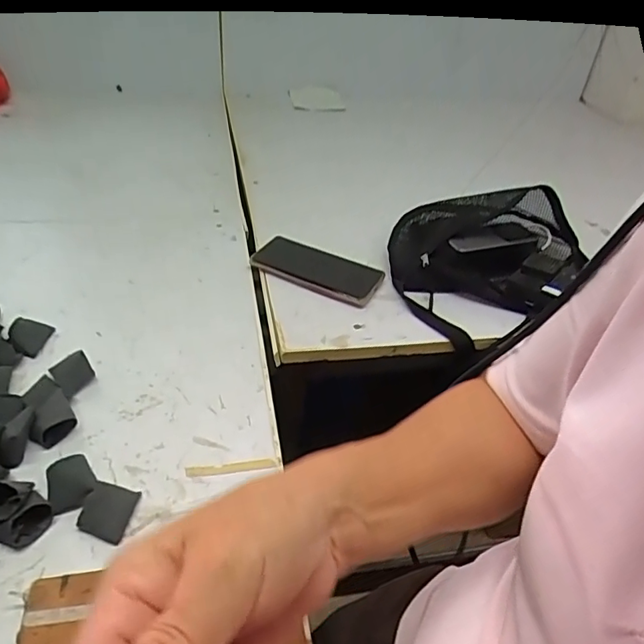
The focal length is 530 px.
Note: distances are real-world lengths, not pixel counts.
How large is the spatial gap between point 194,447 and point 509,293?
0.430 meters

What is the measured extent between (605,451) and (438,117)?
3.827 feet

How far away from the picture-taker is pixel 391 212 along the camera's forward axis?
115.2cm

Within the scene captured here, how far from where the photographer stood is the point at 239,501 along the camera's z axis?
189 mm

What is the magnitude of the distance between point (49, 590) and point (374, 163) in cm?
95.7

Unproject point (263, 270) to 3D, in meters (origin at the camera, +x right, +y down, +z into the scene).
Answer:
(-0.073, -0.065, 0.668)

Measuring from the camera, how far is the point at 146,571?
6.81 inches

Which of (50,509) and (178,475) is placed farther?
(178,475)

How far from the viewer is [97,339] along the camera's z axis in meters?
0.555

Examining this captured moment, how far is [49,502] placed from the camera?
0.409 m

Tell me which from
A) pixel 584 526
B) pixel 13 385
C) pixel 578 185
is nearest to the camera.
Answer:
pixel 584 526

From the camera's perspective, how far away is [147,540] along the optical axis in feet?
0.590

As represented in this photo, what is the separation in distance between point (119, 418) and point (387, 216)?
0.796 metres

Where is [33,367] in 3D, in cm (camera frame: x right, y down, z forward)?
(-28.4, 4.5, 52.3)

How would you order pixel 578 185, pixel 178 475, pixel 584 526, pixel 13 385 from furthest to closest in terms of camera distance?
pixel 578 185
pixel 13 385
pixel 178 475
pixel 584 526

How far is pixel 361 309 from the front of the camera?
0.630 metres

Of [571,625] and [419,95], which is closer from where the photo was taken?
[571,625]

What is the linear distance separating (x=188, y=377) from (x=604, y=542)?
39.8 cm

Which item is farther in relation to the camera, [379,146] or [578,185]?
[379,146]

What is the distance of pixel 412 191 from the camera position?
1225mm

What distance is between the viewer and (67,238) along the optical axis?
0.773 m

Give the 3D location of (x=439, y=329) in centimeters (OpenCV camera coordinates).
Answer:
(13.5, 0.9, 60.9)

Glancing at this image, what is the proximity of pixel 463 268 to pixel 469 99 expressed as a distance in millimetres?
776
